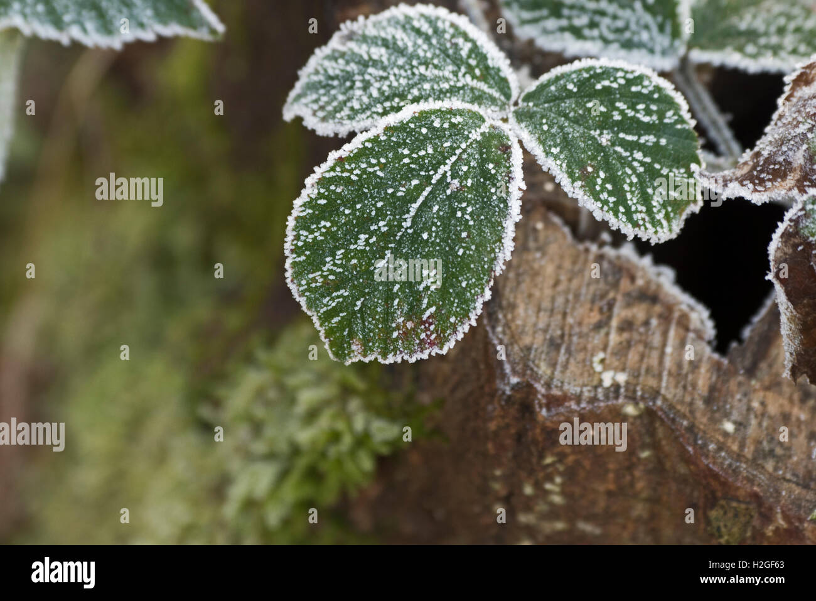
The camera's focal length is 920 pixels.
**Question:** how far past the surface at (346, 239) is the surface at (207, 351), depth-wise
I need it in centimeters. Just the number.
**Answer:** 10.9

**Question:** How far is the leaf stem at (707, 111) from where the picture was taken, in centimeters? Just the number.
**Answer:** 16.9

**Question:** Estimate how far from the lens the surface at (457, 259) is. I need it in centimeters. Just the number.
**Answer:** 13.1

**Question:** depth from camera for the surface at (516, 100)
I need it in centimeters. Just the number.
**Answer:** 14.4

